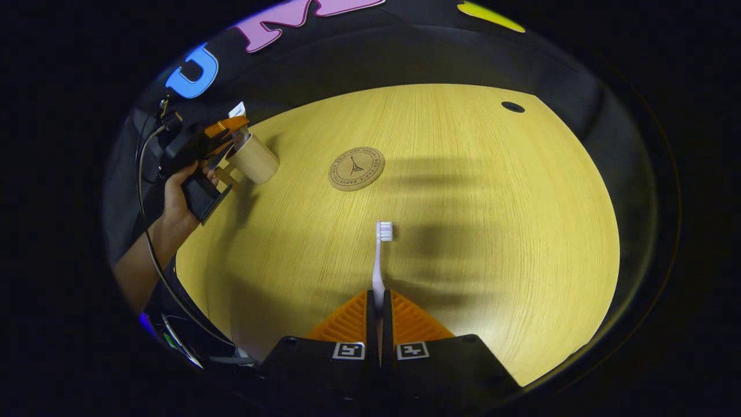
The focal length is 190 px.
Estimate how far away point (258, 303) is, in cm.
22.4
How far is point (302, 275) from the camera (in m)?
0.23
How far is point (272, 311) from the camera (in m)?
0.21
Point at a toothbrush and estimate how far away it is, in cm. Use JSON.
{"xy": [384, 227], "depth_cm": 19.1}
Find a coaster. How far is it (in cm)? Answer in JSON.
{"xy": [356, 168], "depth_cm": 27.6}
